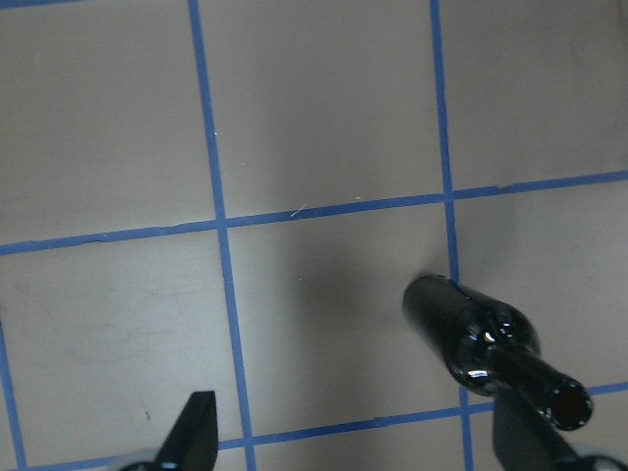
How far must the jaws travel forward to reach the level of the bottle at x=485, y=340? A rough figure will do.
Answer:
Approximately 0.16 m.
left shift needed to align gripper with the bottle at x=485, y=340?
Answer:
No.
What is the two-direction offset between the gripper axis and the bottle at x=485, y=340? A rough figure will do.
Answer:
0.11 m right, then 0.03 m down.
